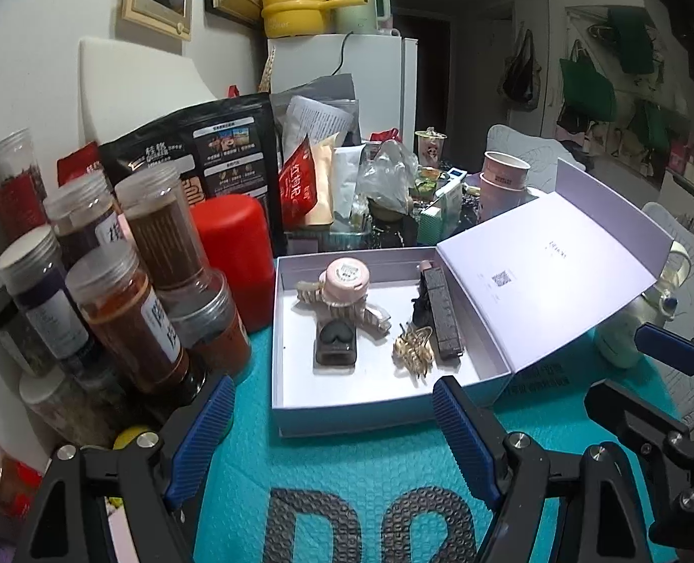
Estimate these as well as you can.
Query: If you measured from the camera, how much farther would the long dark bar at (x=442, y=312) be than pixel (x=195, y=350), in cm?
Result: around 9.3 cm
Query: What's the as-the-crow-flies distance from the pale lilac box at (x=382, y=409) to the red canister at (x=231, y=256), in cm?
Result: around 21.1 cm
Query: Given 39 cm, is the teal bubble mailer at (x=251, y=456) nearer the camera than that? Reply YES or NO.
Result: YES
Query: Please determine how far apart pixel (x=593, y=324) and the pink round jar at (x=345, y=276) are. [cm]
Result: around 27.8 cm
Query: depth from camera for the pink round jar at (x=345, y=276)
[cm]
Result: around 34.2 cm
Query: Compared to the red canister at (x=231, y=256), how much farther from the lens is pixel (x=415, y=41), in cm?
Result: around 50.3 cm
